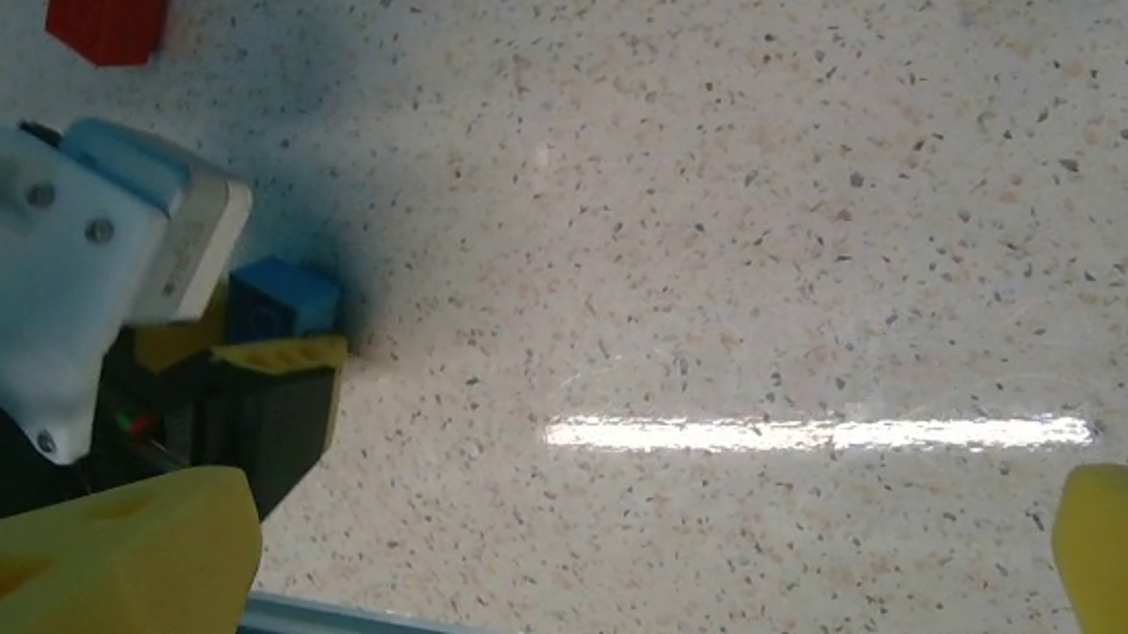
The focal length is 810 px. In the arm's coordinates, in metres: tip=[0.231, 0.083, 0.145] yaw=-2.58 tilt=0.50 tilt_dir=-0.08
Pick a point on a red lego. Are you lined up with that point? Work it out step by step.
Red lego: pixel (108, 9)
Going straight down, the gripper lands at: (855, 251)
Offset right in the image ≈ -0.257 m
Offset up in the image ≈ 0.072 m
Image right, in the arm's axes = (cos(yaw), sin(yaw)) = (cos(-2.58), sin(-2.58)) = (-0.846, -0.533)
Image up, in the arm's axes = (-sin(yaw), cos(yaw)) = (0.533, -0.846)
Move = offset right · image right + offset up · image up = -0.257 · (-0.846, -0.533) + 0.072 · (0.533, -0.846) = (0.256, 0.076) m
Goal = tip + move = (0.231, 0.083) + (0.256, 0.076) = (0.487, 0.159) m
Length of the move = √(0.256² + 0.076²) = 0.267 m
Lined up (within 0.02 m)? 0.267 ≥ 0.02, so no
